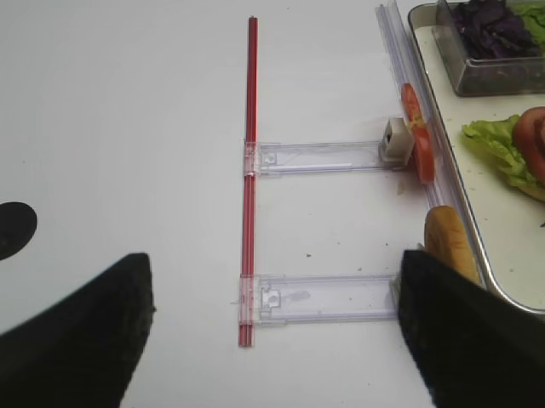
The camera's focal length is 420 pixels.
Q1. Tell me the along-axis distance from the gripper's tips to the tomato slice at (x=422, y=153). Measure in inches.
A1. Around 8.5 in to go.

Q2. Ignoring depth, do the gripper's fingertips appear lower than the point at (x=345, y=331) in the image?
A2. No.

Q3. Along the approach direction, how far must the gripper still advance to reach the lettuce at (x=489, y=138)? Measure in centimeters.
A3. Roughly 27.0 cm.

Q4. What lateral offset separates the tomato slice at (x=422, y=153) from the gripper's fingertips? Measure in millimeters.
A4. Just about 120 mm right.

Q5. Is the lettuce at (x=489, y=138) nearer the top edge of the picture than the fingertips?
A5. Yes.

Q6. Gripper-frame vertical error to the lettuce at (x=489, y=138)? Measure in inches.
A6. The gripper should go 1.2 in down.

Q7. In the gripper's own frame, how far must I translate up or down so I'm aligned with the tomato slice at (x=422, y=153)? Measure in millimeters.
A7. The gripper should go 29 mm down.

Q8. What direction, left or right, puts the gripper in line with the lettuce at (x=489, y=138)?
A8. Looks like right.

